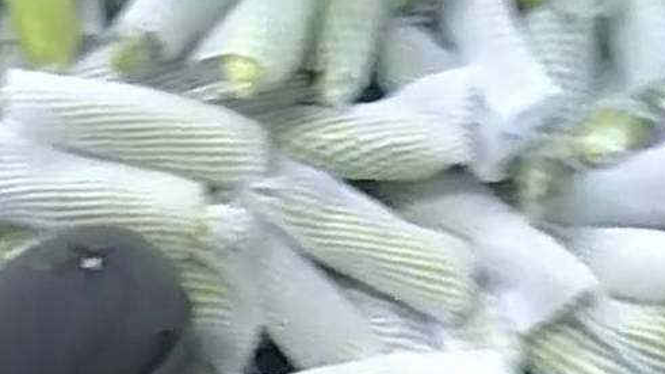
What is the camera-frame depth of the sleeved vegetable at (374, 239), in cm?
81.7
